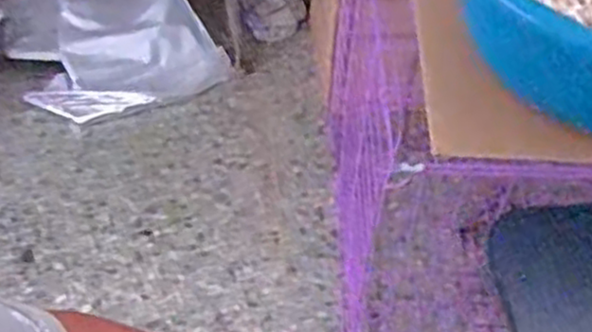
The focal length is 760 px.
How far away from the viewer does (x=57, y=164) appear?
4.149 feet

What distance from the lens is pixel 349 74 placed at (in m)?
1.283

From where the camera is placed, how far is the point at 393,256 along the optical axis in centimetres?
120.9

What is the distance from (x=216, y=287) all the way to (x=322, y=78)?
0.468m

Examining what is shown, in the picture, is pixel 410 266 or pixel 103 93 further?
pixel 103 93

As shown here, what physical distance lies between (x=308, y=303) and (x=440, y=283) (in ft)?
0.677

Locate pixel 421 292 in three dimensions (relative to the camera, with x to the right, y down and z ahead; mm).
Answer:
(191, 193, 1155)

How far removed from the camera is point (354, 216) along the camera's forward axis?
48.73 inches

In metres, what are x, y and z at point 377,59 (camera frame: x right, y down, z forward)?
(0.131, -0.173, 1.253)

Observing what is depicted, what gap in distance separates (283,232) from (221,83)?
335 millimetres

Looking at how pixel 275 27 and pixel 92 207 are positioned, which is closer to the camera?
pixel 92 207

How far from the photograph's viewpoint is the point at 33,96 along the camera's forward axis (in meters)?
1.347

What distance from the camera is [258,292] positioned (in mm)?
1153

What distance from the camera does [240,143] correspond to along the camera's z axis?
4.377ft

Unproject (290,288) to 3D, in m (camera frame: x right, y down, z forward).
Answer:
(-0.009, 0.190, 1.156)

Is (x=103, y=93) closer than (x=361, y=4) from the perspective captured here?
No

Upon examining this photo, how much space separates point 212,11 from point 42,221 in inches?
20.63

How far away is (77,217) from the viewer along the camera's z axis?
1228 millimetres

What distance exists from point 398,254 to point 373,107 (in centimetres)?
26.1

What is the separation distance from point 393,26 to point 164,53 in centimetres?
42.2

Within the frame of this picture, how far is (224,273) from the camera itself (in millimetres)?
1173

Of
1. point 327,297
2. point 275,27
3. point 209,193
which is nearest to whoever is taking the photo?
point 327,297

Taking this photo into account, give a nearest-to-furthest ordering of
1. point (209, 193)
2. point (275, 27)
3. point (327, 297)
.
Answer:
point (327, 297)
point (209, 193)
point (275, 27)
